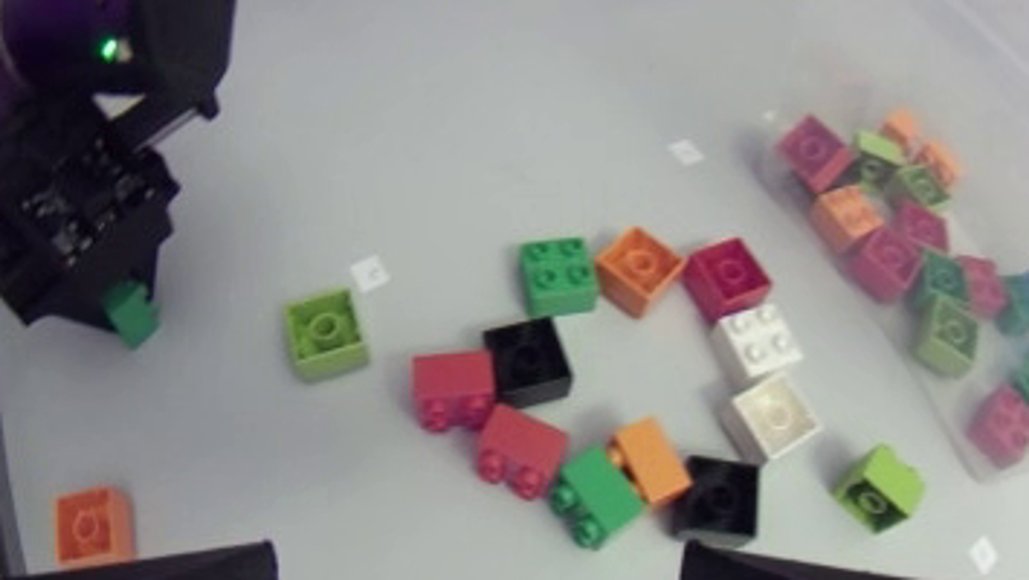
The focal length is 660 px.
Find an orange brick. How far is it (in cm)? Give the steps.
Location: (639, 265)
Endpoints: (606, 246), (662, 292)
Span in pixels = √((662 - 606)² + (292 - 246)²) = 72 px
Actual span ≈ 3.5 cm
Distance from the camera = focal length · actual span / span in pixels = 660 · 3.5 / 72 = 32.1 cm
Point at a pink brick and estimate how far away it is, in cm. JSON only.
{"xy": [728, 282], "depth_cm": 29.8}
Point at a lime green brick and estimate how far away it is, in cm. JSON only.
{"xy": [882, 485], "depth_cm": 24.2}
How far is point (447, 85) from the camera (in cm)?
38.6
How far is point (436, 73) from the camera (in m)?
0.391
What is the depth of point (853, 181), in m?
0.279
